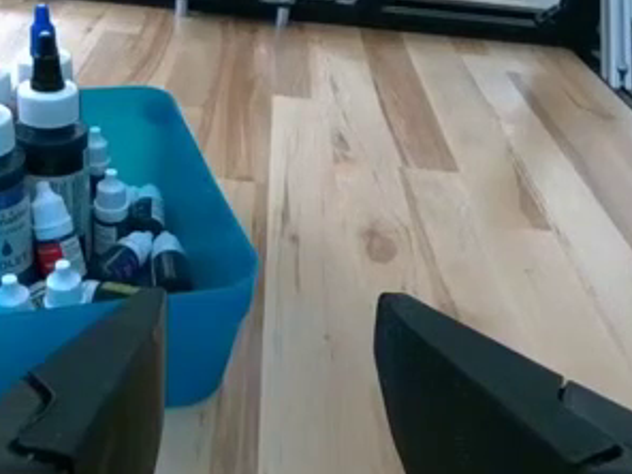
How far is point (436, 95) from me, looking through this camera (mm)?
That's 620 mm.
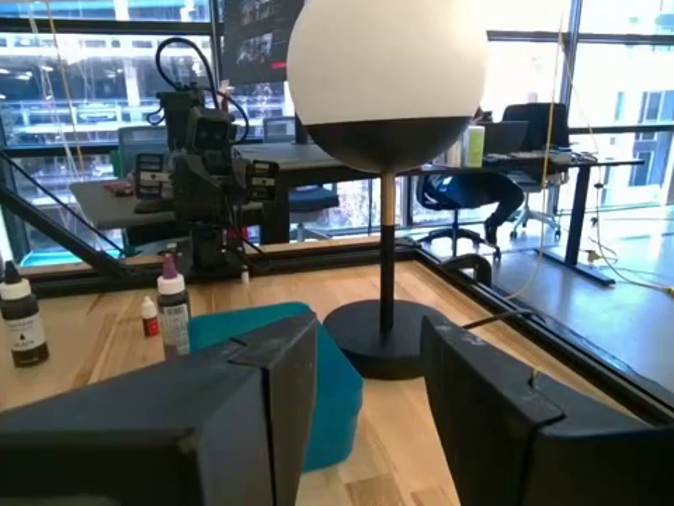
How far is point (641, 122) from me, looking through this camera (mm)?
That's 4050 mm.
